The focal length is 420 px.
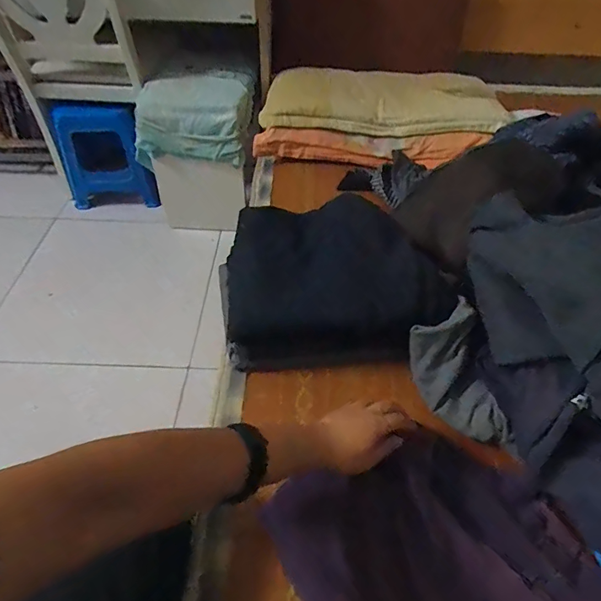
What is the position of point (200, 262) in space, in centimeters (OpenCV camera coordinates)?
(-37.0, -14.0, 155.3)

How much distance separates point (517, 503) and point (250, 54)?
1.359 metres

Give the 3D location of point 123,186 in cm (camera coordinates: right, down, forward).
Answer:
(-63.7, -40.9, 150.7)

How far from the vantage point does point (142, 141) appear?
1271 mm

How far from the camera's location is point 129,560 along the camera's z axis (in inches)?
20.23

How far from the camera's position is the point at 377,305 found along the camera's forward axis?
2.340 ft

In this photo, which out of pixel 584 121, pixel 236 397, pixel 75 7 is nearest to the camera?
pixel 236 397

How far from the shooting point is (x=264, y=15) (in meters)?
1.229

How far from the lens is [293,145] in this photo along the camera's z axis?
1.188 meters

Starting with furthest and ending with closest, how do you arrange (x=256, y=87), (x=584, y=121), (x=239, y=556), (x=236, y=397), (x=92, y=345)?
(x=92, y=345)
(x=256, y=87)
(x=584, y=121)
(x=236, y=397)
(x=239, y=556)

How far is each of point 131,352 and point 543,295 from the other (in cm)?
142.6

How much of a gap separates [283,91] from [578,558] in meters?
1.219

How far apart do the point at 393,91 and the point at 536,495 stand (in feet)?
3.592

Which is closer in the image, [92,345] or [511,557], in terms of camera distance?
[511,557]

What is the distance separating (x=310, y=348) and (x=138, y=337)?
3.363 ft

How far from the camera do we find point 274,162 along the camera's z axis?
3.868ft

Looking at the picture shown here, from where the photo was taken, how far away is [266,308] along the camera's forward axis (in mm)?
748

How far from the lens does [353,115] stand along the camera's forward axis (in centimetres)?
119.5

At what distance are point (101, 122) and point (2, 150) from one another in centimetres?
54.4

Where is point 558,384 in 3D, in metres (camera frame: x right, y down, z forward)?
(0.357, 0.116, 0.581)

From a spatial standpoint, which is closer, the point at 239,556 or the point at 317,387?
the point at 239,556

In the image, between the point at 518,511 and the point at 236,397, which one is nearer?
the point at 518,511

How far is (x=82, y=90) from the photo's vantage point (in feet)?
4.770
